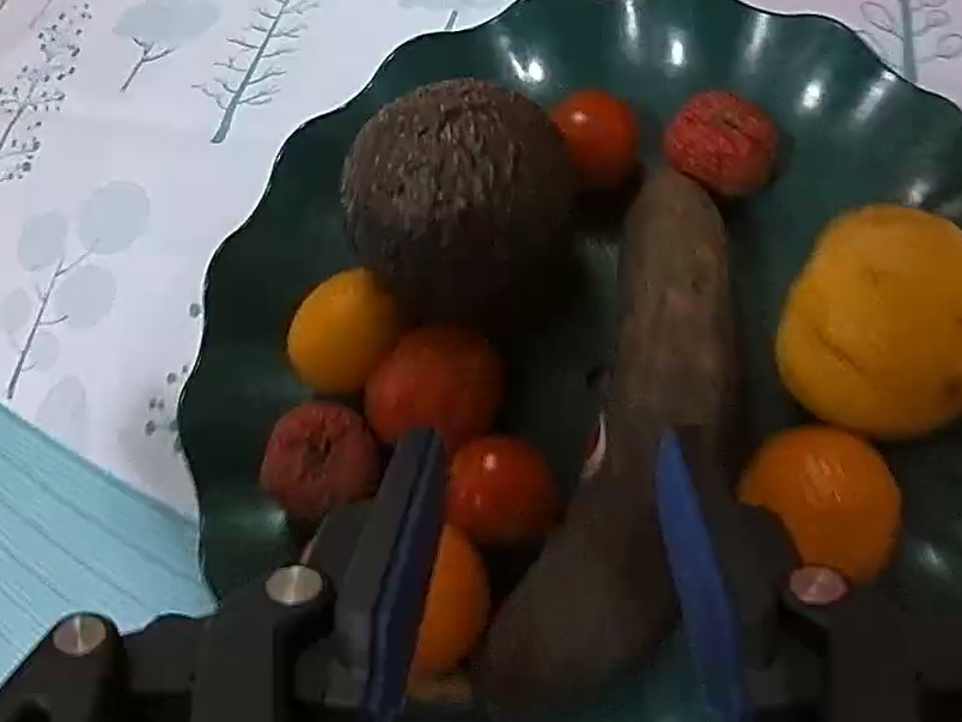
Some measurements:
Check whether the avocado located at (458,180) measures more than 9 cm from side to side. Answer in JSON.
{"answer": false}
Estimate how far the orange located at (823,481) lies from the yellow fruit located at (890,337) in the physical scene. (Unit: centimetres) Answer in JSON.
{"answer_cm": 3.3}
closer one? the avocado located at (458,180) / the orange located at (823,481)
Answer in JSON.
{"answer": "orange"}
